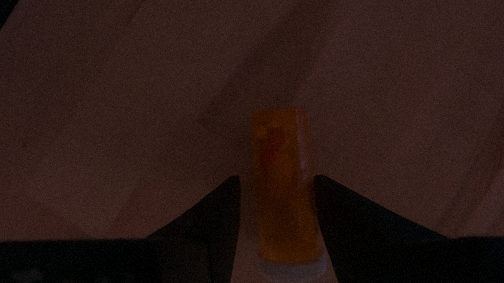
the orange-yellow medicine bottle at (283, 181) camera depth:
4 inches
